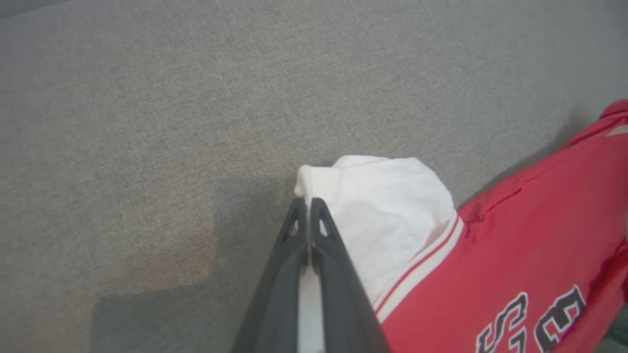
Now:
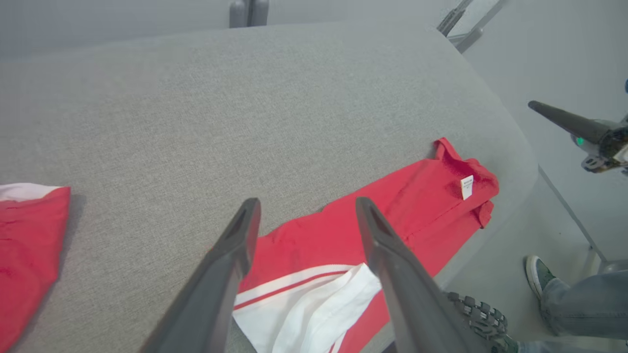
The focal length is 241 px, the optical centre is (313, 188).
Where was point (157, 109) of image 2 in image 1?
[163, 171]
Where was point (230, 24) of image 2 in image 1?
out of view
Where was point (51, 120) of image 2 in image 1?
out of view
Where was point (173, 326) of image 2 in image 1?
on the gripper
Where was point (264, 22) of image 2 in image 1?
out of view
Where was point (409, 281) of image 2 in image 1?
on the gripper
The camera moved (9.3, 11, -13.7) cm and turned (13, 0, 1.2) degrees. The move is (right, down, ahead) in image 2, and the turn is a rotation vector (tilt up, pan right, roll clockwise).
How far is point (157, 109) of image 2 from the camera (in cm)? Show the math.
In image 1: (163, 171)
Lens distortion: small
Without the rotation = (163, 171) rotated by (-13, 0, -1.2) degrees = (162, 229)
Parallax in y = 229 - 109 = 120 px
Pixels from centre = 229 - 188 = 41 px
Depth = (focal length × move down - pixels from centre × move ahead) / parallax = (241 × 11 - 41 × (-13.7)) / 120 = (2651 - (-561.7)) / 120 = 3212.7 / 120 = 26.8 cm
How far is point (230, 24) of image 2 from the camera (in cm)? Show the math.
In image 1: out of view, so can't triangulate
Depth ≈ 61.4 cm
